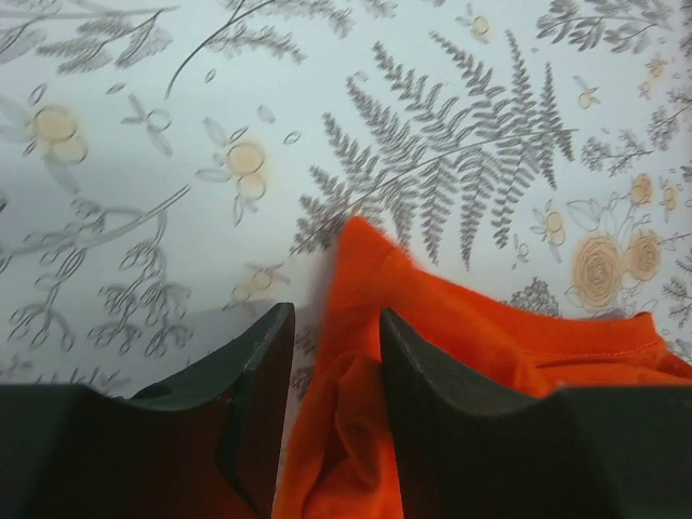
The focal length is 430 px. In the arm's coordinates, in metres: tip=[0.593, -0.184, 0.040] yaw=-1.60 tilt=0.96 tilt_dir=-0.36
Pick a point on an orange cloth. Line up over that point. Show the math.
Orange cloth: pixel (340, 475)
Spot straight below the gripper: (317, 310)
Gap right in the picture ≈ 0.003 m
Gap up in the picture ≈ -0.057 m
Picture right, in the arm's axes = (cos(yaw), sin(yaw)) = (cos(-1.60), sin(-1.60)) = (-0.029, -1.000)
Picture up, in the arm's axes = (-sin(yaw), cos(yaw)) = (1.000, -0.029)
Move = gap right × picture right + gap up × picture up = 0.003 × (-0.029, -1.000) + (-0.057) × (1.000, -0.029) = (-0.057, -0.001) m
Target = tip + move = (0.593, -0.184) + (-0.057, -0.001) = (0.536, -0.185) m
Distance to move = √((-0.057)² + (-0.001)²) = 0.057 m
Lined up to begin with (within 0.02 m)? 0.057 ≥ 0.02, so no
